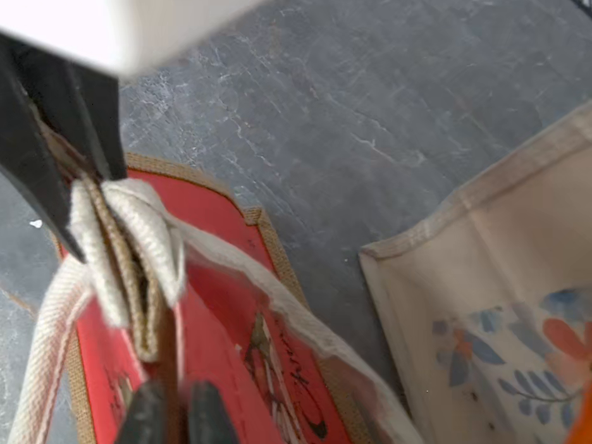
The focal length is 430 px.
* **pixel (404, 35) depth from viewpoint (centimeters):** 45.5
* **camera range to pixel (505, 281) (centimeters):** 26.1
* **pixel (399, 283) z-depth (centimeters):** 35.5
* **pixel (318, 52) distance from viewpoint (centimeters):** 43.2
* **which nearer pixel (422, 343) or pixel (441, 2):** pixel (422, 343)
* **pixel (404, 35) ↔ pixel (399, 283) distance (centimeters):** 24.1
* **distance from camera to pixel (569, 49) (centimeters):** 47.8
